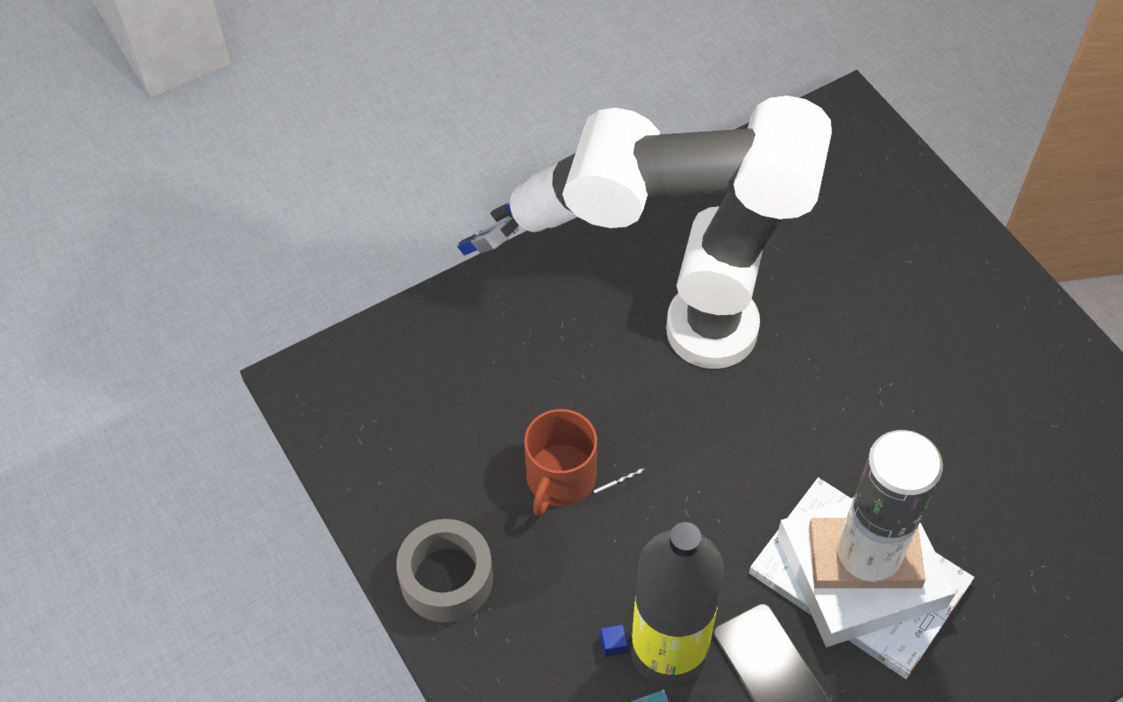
For my depth test, please say which of the mug and the bottle is the farther object.
=> I'd go with the mug.
Measure the width of the roll of tape from the image. Measure in m.
=> Approximately 0.11 m.
Is the can at (897, 483)'s width under 0.1 m?
=> Yes.
